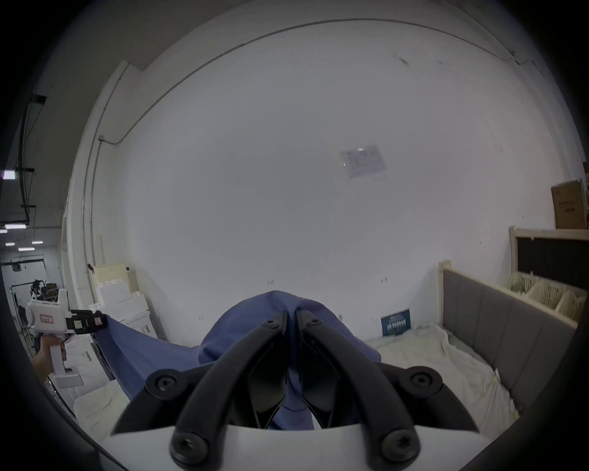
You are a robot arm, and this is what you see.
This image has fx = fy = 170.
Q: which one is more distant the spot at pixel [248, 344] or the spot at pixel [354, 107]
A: The spot at pixel [354, 107].
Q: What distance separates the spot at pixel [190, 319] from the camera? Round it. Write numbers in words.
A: One hundred thirteen centimetres.
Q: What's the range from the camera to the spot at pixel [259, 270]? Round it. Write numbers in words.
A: Ninety-eight centimetres.
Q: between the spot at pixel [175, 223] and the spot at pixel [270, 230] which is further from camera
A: The spot at pixel [175, 223].
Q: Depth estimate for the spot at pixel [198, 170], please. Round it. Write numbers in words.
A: One hundred six centimetres.
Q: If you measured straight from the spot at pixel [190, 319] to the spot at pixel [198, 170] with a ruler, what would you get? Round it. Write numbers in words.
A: One hundred fifteen centimetres.
